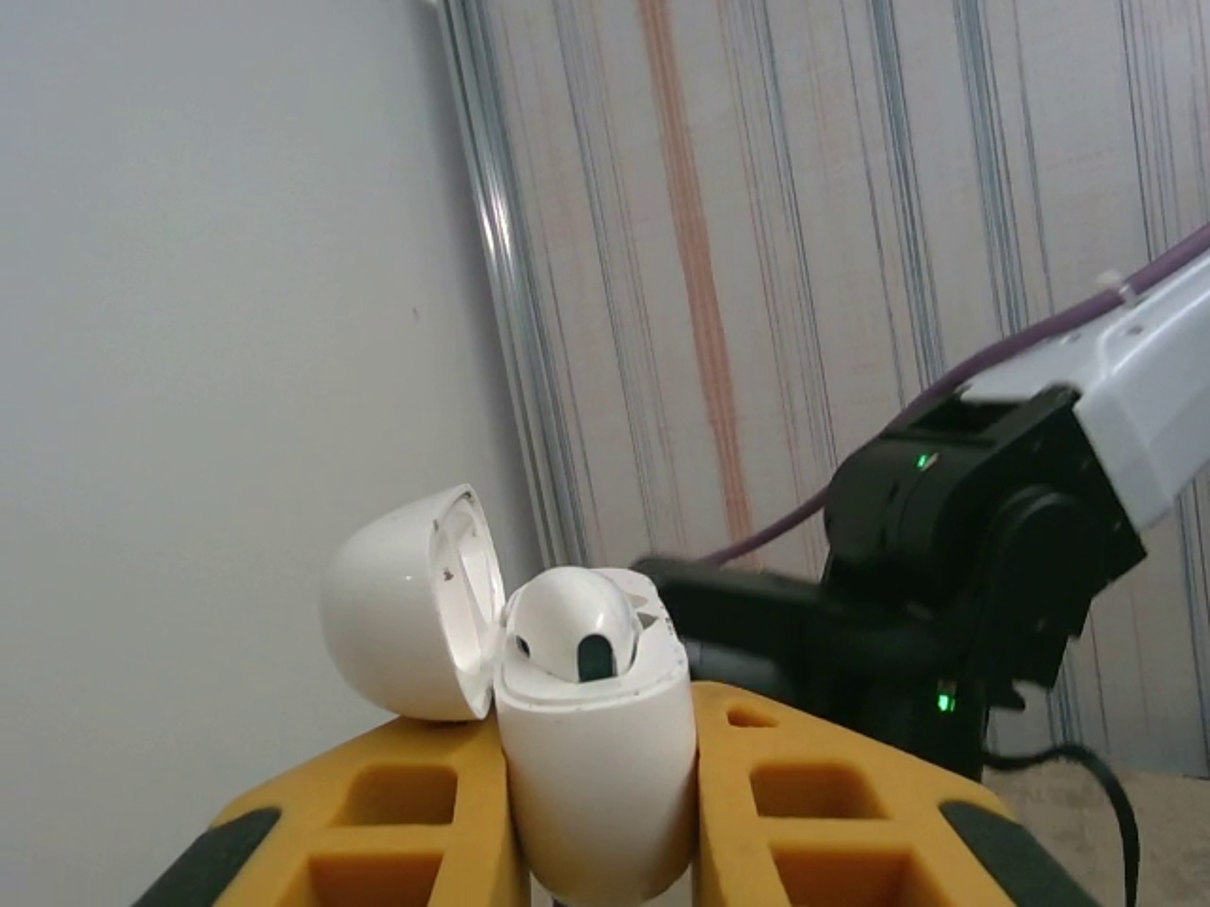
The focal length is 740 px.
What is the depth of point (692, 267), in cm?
83.0
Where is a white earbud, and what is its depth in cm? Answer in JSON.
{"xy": [573, 622], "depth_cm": 7.2}
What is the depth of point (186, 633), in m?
0.64
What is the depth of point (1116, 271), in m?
0.63
